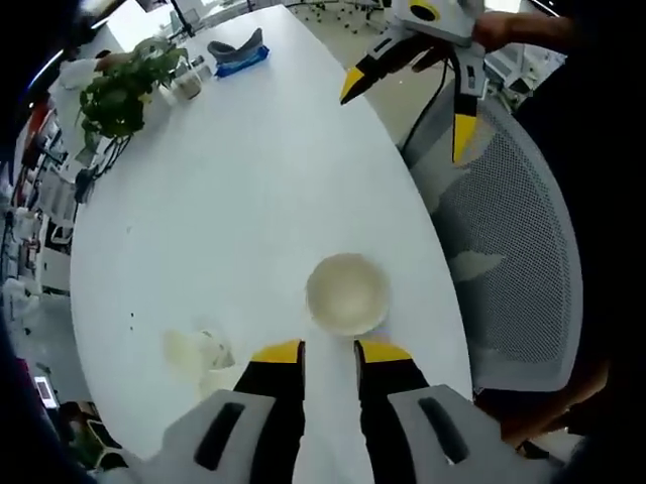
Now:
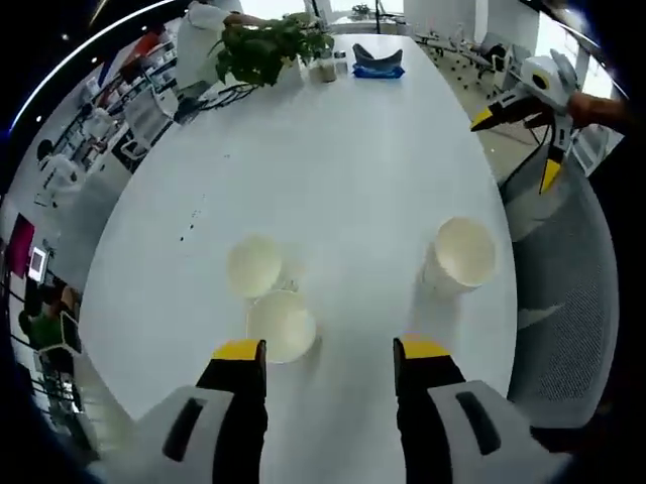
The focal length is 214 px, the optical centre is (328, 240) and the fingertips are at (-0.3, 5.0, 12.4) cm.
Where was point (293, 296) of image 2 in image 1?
[222, 374]
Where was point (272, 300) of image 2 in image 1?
[210, 381]
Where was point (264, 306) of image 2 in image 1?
[208, 386]
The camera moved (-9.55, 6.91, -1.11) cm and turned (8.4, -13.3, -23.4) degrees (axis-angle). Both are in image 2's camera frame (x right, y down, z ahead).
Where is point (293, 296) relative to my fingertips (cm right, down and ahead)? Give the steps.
In image 1: (222, 374)
Lens distortion: too large to triangulate
Depth by eye ≈ 19.9 cm
Right of the camera ≈ -3.4 cm
Down from the camera ≈ 5.4 cm
From the fingertips = (right, down, depth) - fingertips = (-3.4, 5.4, 19.9) - (-0.3, 5.0, 12.4) = (-3.1, 0.4, 7.5) cm
Between the fingers? no
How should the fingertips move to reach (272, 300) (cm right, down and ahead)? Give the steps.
In image 1: (210, 381)
Lens distortion: too large to triangulate
Depth by eye ≈ 19.9 cm
Right of the camera ≈ -5.6 cm
Down from the camera ≈ 5.9 cm
From the fingertips = (right, down, depth) - fingertips = (-5.6, 5.9, 19.9) - (-0.3, 5.0, 12.4) = (-5.3, 0.9, 7.5) cm
Between the fingers? no
